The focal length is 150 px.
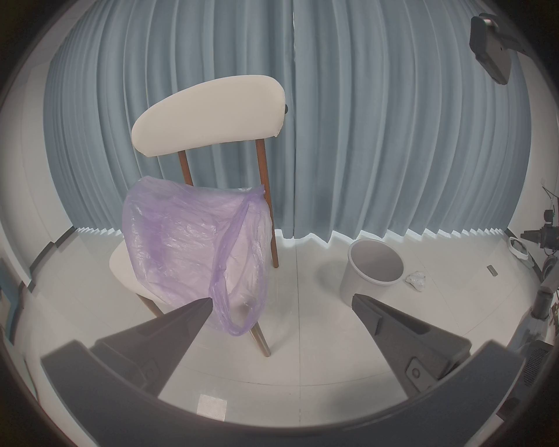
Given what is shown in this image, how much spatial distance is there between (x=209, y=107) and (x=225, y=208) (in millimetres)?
286

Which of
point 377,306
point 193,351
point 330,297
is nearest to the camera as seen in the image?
point 377,306

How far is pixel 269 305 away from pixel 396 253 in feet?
1.89

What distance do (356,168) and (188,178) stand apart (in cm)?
78.9

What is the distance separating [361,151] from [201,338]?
1.11 metres

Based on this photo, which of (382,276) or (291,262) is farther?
(291,262)

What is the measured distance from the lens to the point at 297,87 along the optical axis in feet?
1.58

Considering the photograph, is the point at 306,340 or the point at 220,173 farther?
the point at 220,173

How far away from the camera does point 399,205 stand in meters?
0.82

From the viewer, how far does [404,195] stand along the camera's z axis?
0.77m

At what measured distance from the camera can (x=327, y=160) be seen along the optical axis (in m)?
0.70

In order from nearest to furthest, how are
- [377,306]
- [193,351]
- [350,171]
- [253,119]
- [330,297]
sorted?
[377,306] < [253,119] < [193,351] < [330,297] < [350,171]

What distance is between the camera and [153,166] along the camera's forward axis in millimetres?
684

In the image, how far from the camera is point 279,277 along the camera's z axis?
2.389 feet

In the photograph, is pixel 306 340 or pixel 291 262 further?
pixel 291 262

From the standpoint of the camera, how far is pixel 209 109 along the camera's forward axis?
1.079ft

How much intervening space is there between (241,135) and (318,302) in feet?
2.29

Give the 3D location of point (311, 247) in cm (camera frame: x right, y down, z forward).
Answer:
(20.4, 14.6, 90.6)

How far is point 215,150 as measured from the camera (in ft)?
2.13

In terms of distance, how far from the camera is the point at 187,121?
342 millimetres

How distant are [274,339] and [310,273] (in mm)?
366

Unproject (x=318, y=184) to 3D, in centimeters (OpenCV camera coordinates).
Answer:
(21.8, -21.2, 79.2)

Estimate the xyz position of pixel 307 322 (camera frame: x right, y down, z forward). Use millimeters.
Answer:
(117, 399, 537)
